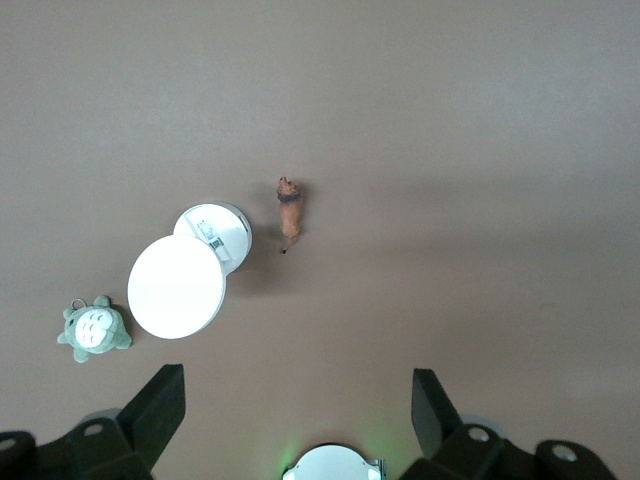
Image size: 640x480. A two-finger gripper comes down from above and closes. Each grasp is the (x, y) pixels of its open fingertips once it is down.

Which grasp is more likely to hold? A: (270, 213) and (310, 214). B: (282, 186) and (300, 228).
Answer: A

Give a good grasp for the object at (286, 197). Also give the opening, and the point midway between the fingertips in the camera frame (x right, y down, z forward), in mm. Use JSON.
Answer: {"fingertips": [[274, 207], [308, 206]], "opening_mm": 52, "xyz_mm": [-48, -56, 586]}

